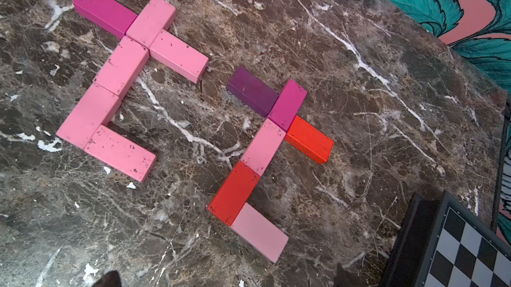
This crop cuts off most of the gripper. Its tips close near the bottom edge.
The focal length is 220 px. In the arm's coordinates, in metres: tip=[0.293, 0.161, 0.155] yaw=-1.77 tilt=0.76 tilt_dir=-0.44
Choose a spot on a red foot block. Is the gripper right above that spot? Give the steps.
Red foot block: at (225, 206)
Where the gripper would land: (195, 245)
Gap right in the picture ≈ 0.028 m
Gap up in the picture ≈ 0.036 m
Picture right, in the arm's axes = (cos(yaw), sin(yaw)) = (cos(-1.77), sin(-1.77)) = (-0.198, -0.980)
Picture up, in the arm's axes = (-sin(yaw), cos(yaw)) = (0.980, -0.198)
Move = gap right × picture right + gap up × picture up = 0.028 × (-0.198, -0.980) + 0.036 × (0.980, -0.198) = (0.030, -0.035) m
New position = tip + move = (0.293, 0.161) + (0.030, -0.035) = (0.323, 0.126) m
Length of the move = √(0.030² + (-0.035)²) = 0.046 m
Lined up (within 0.02 m)? 0.046 ≥ 0.02, so no
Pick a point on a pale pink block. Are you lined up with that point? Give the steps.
Pale pink block: at (254, 228)
Where the gripper would land: (195, 245)
Gap right in the picture ≈ 0.060 m
Gap up in the picture ≈ 0.016 m
Picture right, in the arm's axes = (cos(yaw), sin(yaw)) = (cos(-1.77), sin(-1.77)) = (-0.198, -0.980)
Picture up, in the arm's axes = (-sin(yaw), cos(yaw)) = (0.980, -0.198)
Move = gap right × picture right + gap up × picture up = 0.060 × (-0.198, -0.980) + 0.016 × (0.980, -0.198) = (0.004, -0.062) m
New position = tip + move = (0.293, 0.161) + (0.004, -0.062) = (0.297, 0.099) m
Length of the move = √(0.004² + (-0.062)²) = 0.062 m
Lined up (within 0.02 m)? 0.062 ≥ 0.02, so no
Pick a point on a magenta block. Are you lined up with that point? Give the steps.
Magenta block: at (95, 6)
Where the gripper would land: (195, 245)
Gap right in the picture ≈ -0.121 m
Gap up in the picture ≈ 0.231 m
Picture right, in the arm's axes = (cos(yaw), sin(yaw)) = (cos(-1.77), sin(-1.77)) = (-0.198, -0.980)
Picture up, in the arm's axes = (-sin(yaw), cos(yaw)) = (0.980, -0.198)
Move = gap right × picture right + gap up × picture up = -0.121 × (-0.198, -0.980) + 0.231 × (0.980, -0.198) = (0.250, 0.073) m
New position = tip + move = (0.293, 0.161) + (0.250, 0.073) = (0.543, 0.234) m
Length of the move = √(0.250² + 0.073²) = 0.260 m
Lined up (within 0.02 m)? 0.260 ≥ 0.02, so no
